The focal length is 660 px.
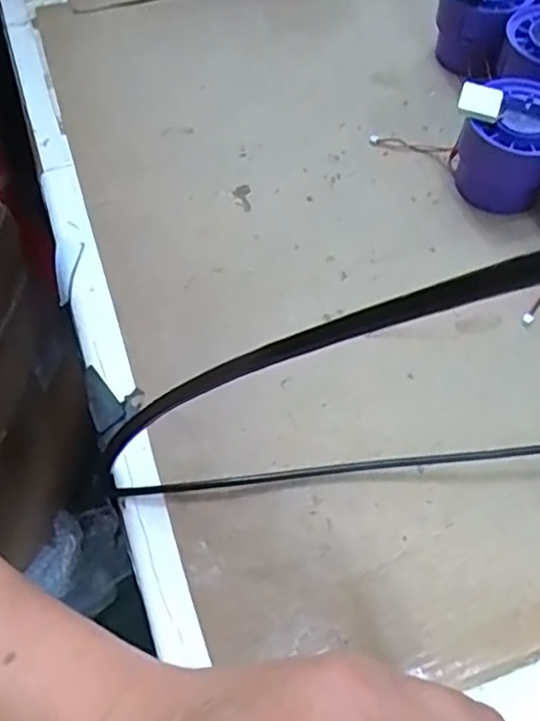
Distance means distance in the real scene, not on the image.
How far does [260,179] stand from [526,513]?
223 millimetres

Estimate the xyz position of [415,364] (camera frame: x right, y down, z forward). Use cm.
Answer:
(6.8, 0.2, 31.2)

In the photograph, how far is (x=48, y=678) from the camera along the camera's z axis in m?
0.20

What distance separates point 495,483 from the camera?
280mm

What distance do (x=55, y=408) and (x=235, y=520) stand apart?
0.69m

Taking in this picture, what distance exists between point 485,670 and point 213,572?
10.7 cm

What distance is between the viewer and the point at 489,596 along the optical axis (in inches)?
10.12

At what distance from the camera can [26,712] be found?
0.20m

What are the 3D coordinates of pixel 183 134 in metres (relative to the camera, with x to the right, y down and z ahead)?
(-0.052, -0.135, 0.393)

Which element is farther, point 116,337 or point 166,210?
point 166,210

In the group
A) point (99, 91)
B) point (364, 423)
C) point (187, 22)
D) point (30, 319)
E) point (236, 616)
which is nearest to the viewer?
point (236, 616)

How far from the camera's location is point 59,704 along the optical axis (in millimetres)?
199

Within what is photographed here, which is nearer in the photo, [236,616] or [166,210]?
[236,616]

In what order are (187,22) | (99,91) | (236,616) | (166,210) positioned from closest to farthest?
(236,616) < (166,210) < (99,91) < (187,22)

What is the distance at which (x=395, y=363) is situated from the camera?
31.0 centimetres

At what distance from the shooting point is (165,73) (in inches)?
16.62

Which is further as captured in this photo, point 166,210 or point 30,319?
point 30,319

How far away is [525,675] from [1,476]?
2.789ft

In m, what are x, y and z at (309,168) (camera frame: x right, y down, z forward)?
(0.023, -0.112, 0.383)

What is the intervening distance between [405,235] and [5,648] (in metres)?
0.26

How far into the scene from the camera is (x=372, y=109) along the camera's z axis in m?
0.40

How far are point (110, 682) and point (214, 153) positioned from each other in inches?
11.14

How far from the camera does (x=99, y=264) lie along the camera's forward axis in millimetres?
348
